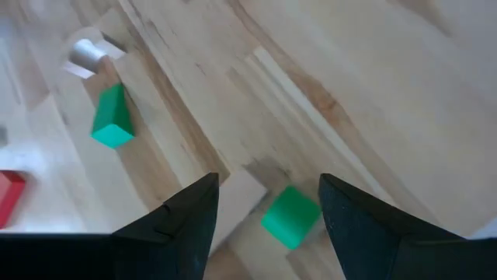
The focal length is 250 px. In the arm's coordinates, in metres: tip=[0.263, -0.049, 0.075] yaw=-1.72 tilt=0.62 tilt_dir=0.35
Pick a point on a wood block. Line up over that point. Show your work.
Wood block: pixel (241, 194)
Where the gripper would land: (302, 187)
Offset right in the image ≈ -0.046 m
Offset up in the image ≈ -0.005 m
Image right, in the arm's axes = (cos(yaw), sin(yaw)) = (cos(-1.72), sin(-1.72)) = (-0.149, -0.989)
Image up, in the arm's axes = (-sin(yaw), cos(yaw)) = (0.989, -0.149)
Move = offset right × image right + offset up × image up = -0.046 × (-0.149, -0.989) + (-0.005) × (0.989, -0.149) = (0.002, 0.046) m
Target = tip + move = (0.263, -0.049) + (0.002, 0.046) = (0.265, -0.003) m
Distance to move = √(0.002² + 0.046²) = 0.046 m
Lined up to begin with (within 0.02 m)? 0.046 ≥ 0.02, so no
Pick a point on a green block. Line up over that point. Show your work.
Green block: pixel (291, 216)
Where the gripper would land: (302, 187)
Offset right in the image ≈ -0.006 m
Offset up in the image ≈ -0.021 m
Image right, in the arm's axes = (cos(yaw), sin(yaw)) = (cos(-1.72), sin(-1.72)) = (-0.149, -0.989)
Image up, in the arm's axes = (-sin(yaw), cos(yaw)) = (0.989, -0.149)
Move = offset right × image right + offset up × image up = -0.006 × (-0.149, -0.989) + (-0.021) × (0.989, -0.149) = (-0.020, 0.009) m
Target = tip + move = (0.263, -0.049) + (-0.020, 0.009) = (0.243, -0.040) m
Distance to move = √((-0.020)² + 0.009²) = 0.022 m
Lined up to begin with (within 0.02 m)? 0.022 ≥ 0.02, so no
